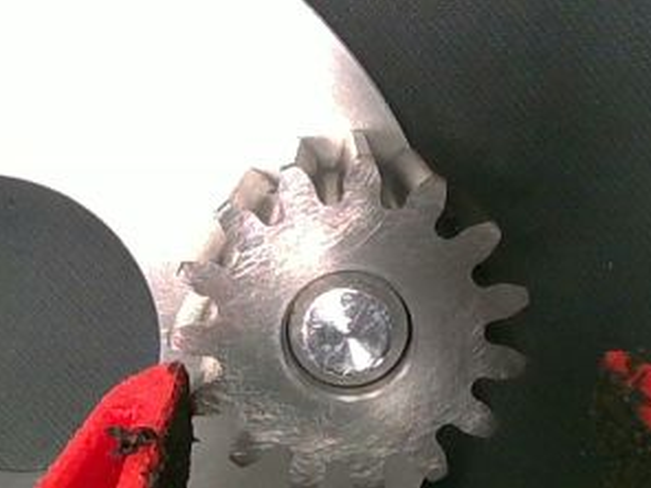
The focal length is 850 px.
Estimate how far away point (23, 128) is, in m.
0.125
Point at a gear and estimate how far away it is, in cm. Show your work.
Pixel: (330, 322)
Opposite edges: (219, 211), (455, 426)
Apparent span = √((455 - 219)² + (426 - 211)²) = 319 px
Physical span ≈ 3.8 cm
Depth = focal length · physical span / apparent span = 850 · 3.8 / 319 = 10.1 cm
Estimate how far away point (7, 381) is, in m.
0.137
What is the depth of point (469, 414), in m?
0.099
